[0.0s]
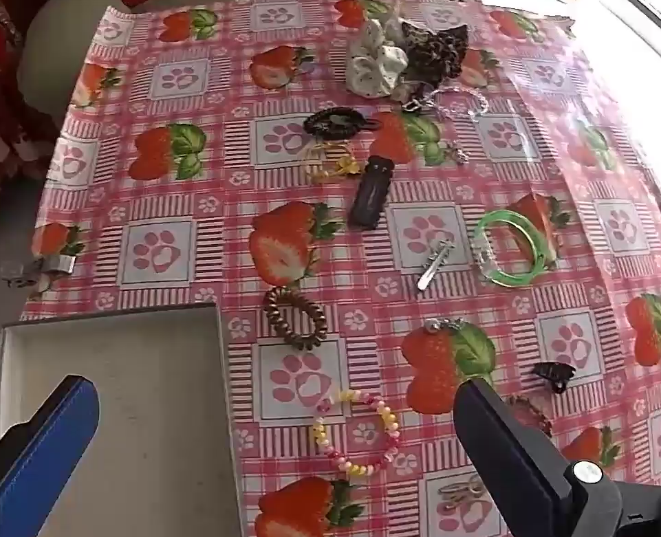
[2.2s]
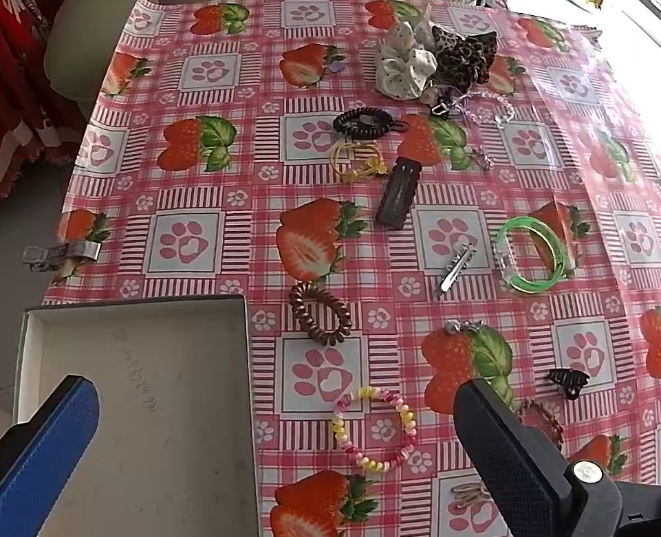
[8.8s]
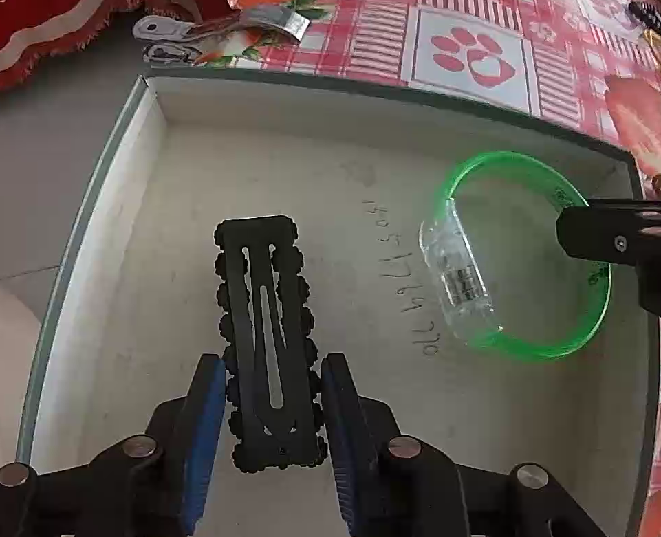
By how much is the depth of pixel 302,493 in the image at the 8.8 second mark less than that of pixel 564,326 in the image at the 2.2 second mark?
9.2 in.

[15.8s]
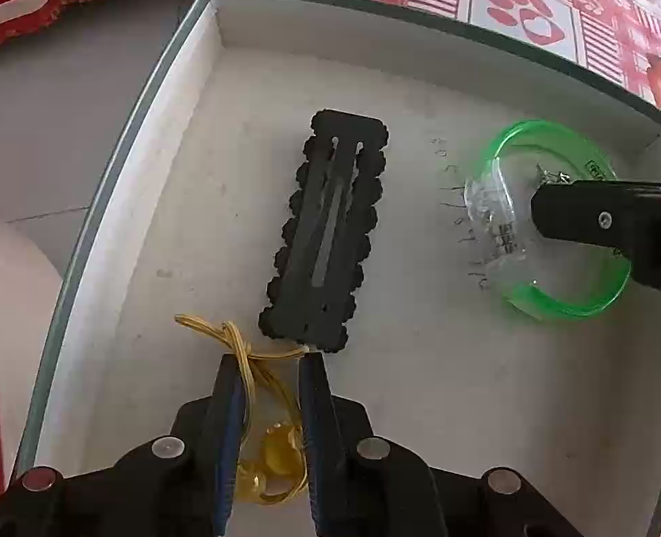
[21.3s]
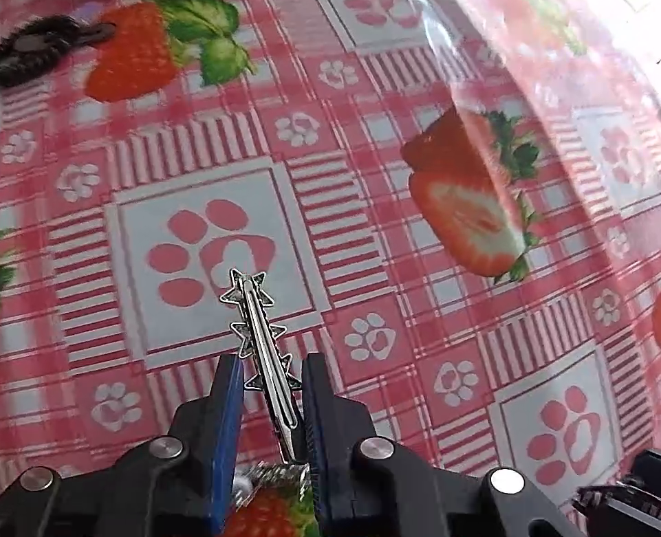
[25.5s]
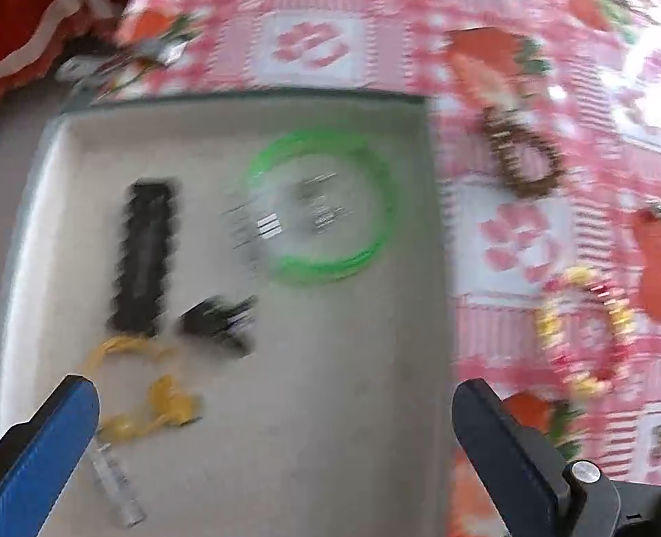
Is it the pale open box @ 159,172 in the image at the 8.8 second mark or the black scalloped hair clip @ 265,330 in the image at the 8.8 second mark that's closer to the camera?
The black scalloped hair clip.

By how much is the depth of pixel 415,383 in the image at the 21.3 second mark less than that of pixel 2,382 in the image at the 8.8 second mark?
7.9 in.

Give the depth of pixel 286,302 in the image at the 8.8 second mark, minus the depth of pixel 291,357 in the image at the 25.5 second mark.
-2.3 in.

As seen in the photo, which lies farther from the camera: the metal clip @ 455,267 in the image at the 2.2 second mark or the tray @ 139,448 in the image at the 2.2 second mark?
The metal clip.

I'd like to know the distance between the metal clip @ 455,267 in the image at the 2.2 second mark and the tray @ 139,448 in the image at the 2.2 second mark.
12.3 in.

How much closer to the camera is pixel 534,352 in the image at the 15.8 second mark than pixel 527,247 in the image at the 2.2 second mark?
10.1 in.

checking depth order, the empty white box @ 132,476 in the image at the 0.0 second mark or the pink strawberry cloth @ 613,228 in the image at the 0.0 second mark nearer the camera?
The empty white box.

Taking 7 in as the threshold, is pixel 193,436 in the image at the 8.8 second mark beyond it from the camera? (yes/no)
No.

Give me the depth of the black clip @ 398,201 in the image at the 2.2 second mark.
15.8 in.

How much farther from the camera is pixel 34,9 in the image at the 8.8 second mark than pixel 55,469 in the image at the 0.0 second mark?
20.5 in.

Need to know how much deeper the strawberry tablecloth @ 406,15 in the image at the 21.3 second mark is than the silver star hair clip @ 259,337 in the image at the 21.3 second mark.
3.1 in.

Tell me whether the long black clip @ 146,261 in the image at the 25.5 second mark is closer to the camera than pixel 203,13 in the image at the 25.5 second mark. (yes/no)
Yes.

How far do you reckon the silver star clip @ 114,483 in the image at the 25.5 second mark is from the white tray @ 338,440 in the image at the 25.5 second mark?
4.3 in.

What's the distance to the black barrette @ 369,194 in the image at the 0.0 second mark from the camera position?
15.7 in.

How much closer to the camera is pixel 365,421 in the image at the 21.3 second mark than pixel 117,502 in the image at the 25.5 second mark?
2.8 in.

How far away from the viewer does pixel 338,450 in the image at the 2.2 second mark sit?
12.4 in.

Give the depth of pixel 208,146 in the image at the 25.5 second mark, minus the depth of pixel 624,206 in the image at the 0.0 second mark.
-7.9 in.

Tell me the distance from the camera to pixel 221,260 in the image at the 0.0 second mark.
14.6 in.

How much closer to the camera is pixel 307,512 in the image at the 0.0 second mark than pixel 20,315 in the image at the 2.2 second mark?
22.9 in.

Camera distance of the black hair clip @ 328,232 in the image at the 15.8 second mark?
5.4 in.

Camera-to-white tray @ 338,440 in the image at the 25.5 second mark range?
7.1 in.

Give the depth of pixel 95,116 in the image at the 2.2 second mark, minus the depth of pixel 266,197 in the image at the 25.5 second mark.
8.3 in.

